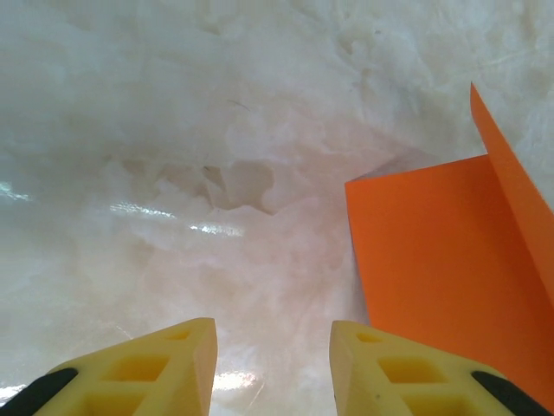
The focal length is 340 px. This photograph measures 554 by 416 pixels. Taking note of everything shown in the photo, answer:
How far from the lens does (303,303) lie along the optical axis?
20.2 cm

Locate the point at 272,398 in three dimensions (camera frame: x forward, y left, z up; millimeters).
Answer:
(196, 0, -108)

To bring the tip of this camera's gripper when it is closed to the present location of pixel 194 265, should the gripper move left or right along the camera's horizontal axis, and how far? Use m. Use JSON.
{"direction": "left", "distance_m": 0.039}

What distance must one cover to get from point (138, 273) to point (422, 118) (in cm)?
21.4

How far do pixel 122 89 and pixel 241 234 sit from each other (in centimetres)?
8.7

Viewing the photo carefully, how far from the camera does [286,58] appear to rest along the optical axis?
0.607 ft

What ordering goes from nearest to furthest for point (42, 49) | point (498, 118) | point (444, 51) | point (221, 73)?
1. point (42, 49)
2. point (221, 73)
3. point (444, 51)
4. point (498, 118)

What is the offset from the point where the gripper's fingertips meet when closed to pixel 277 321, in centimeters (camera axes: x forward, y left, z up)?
(10.0, -0.3, -2.8)

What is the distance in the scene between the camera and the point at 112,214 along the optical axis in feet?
0.485

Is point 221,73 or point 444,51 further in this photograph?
point 444,51

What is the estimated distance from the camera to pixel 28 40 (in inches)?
5.07

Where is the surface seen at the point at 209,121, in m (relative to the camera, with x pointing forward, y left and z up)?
(0.166, 0.030, 0.043)

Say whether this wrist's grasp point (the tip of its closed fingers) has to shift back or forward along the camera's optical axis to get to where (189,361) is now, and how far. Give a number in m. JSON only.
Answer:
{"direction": "back", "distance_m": 0.027}

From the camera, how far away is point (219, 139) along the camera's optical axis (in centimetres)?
17.0

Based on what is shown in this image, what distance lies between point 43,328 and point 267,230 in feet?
0.361

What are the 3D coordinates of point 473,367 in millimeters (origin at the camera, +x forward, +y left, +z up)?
(65, -39, -30)

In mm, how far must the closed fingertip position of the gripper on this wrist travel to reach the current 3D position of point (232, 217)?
90

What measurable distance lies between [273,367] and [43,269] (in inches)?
5.06

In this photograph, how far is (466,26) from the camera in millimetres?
262

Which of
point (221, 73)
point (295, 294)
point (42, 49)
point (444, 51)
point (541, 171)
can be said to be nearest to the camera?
point (42, 49)

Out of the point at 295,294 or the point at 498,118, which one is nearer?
the point at 295,294

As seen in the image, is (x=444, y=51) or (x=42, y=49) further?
(x=444, y=51)

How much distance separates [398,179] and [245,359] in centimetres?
13.4

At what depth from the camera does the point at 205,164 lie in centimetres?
16.7

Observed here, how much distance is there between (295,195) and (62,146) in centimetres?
11.5

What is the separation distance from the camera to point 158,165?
15.6 cm

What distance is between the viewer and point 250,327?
18.5cm
